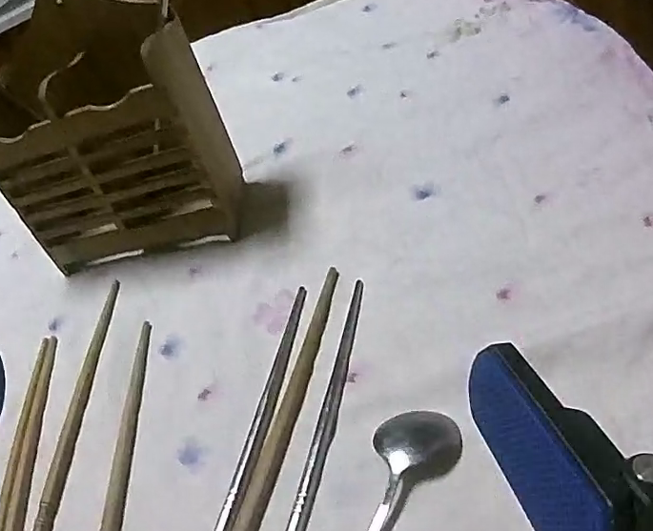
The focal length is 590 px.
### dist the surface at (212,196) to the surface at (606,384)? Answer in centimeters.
Estimated: 25.2 centimeters.

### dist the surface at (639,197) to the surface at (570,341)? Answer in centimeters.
Estimated: 10.1 centimeters.

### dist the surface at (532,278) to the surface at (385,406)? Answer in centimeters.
Estimated: 9.6 centimeters.

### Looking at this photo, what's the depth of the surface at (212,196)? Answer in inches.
Its depth is about 14.2 inches.

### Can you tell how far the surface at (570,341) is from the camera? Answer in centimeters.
The surface at (570,341) sits about 25.0 centimeters away.

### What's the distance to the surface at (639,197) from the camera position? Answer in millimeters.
Roughly 291 millimeters from the viewpoint.

